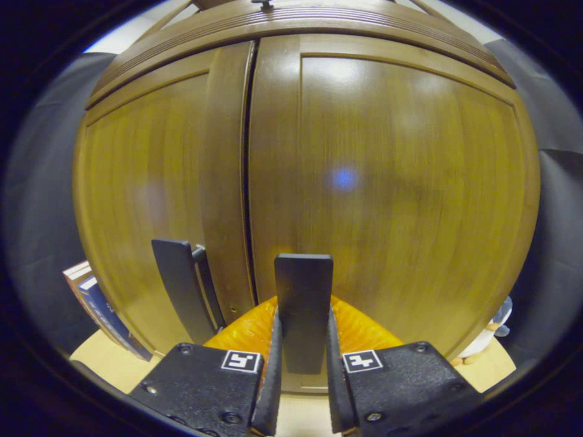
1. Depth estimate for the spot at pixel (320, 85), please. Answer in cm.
roughly 10.3cm
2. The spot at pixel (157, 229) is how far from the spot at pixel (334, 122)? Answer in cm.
roughly 16.5cm
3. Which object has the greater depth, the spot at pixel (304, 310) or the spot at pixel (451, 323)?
the spot at pixel (451, 323)
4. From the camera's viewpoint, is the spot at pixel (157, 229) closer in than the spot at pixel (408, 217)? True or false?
false
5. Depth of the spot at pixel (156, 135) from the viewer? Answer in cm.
roughly 12.4cm
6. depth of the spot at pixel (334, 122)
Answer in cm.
roughly 10.9cm
